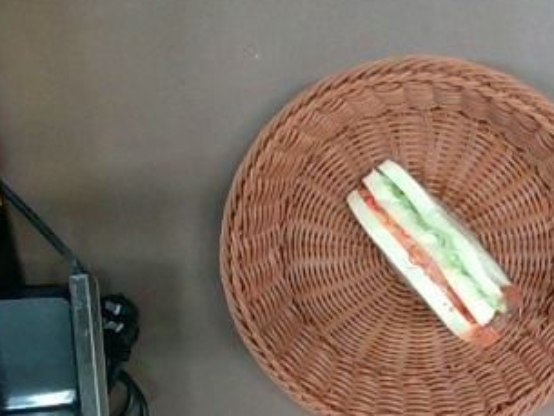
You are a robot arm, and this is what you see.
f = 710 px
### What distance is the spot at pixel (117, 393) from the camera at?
Measured from the camera, the spot at pixel (117, 393) is 0.637 m away.

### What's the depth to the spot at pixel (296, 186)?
The spot at pixel (296, 186) appears at a camera distance of 0.551 m.

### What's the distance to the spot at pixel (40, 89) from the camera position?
The z-distance from the camera to the spot at pixel (40, 89) is 0.604 m.

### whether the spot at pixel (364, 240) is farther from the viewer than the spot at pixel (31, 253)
No

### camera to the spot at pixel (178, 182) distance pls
The z-distance from the camera to the spot at pixel (178, 182) is 0.594 m.

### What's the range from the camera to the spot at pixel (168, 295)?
The depth of the spot at pixel (168, 295) is 0.615 m.

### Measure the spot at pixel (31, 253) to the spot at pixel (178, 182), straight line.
The segment joining the spot at pixel (31, 253) and the spot at pixel (178, 182) has a length of 0.145 m.

